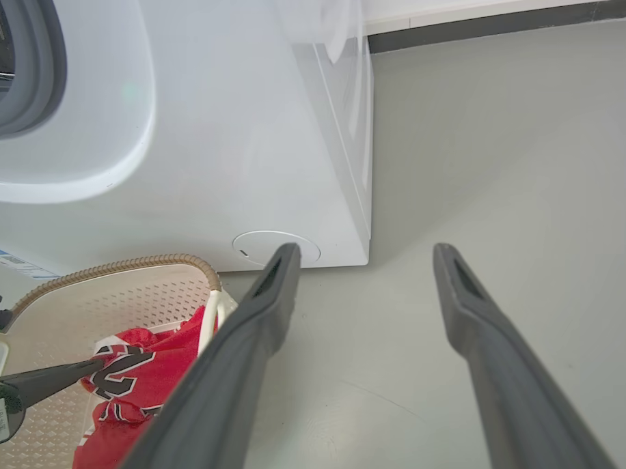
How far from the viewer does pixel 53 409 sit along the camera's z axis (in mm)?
476

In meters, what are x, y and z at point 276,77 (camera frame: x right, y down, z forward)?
(-0.025, -0.108, 0.234)

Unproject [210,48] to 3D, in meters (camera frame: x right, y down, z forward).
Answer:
(-0.065, -0.120, 0.223)

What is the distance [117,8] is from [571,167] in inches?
23.63

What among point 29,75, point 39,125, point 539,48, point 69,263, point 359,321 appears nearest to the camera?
point 29,75

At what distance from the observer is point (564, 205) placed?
45.7 cm

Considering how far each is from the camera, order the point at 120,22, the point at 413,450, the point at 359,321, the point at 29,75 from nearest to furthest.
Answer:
the point at 120,22 → the point at 29,75 → the point at 413,450 → the point at 359,321

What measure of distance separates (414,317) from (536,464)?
417 millimetres

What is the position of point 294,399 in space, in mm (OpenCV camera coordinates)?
(-23, 217, 445)

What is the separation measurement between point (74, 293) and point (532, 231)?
63.6 centimetres

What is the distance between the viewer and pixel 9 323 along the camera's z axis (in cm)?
45.0

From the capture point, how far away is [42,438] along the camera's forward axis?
1.475 ft

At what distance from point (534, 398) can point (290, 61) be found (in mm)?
229

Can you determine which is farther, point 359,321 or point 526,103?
point 526,103

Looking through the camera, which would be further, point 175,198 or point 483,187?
point 483,187

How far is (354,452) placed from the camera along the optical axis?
15.42 inches

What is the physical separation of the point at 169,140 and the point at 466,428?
1.411 feet

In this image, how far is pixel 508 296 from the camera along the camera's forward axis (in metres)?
0.420

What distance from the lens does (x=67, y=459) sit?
459mm

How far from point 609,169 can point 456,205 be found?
0.247 m

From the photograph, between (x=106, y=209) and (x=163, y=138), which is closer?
(x=163, y=138)

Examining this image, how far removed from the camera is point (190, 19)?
20.8cm

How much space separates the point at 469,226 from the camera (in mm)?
490
